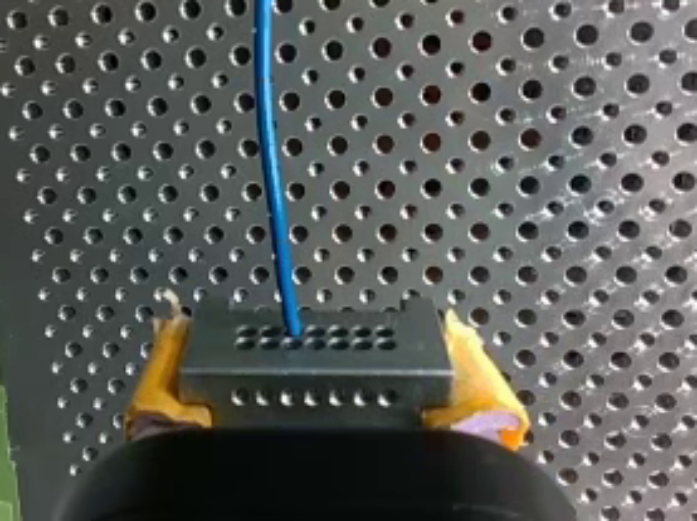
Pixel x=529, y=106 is 0 cm above the tabletop.
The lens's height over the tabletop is 32 cm.
